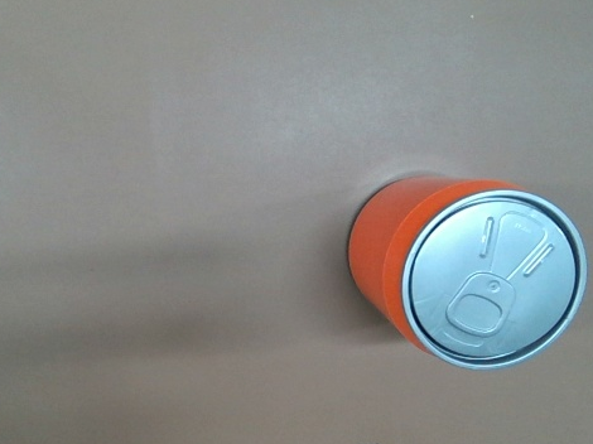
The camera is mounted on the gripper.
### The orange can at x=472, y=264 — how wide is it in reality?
I'd say 0.164 m.

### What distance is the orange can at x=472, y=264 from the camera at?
Close to 0.437 m.

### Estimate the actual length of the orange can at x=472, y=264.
Around 0.244 m long.

